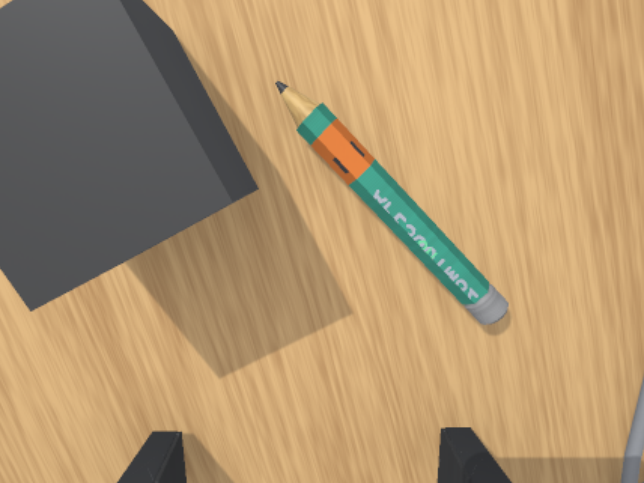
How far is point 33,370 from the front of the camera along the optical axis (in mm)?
129

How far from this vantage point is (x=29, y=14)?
7.3cm

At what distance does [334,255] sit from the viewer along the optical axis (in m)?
0.126

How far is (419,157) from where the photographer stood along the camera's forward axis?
0.123 metres

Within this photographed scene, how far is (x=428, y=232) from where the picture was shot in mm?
117

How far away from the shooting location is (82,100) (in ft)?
0.247

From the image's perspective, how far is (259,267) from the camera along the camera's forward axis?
126 millimetres
